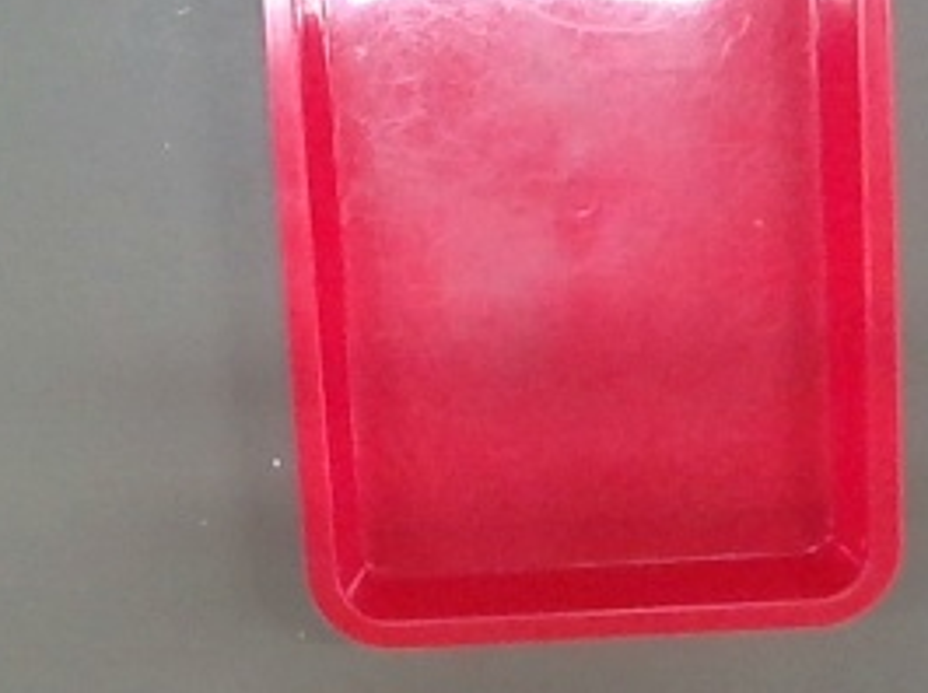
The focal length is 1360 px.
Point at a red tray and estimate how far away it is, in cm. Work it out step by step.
Position in the image: (586, 110)
Edges: (289, 271), (894, 239)
Apparent span = √((894 − 289)² + (271 − 239)²) = 606 px
Physical span ≈ 26.2 cm
Depth = focal length × physical span / apparent span = 1360 × 26.2 / 606 = 58.8 cm
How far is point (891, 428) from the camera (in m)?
0.592
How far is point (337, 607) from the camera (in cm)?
60.8
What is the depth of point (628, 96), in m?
0.604
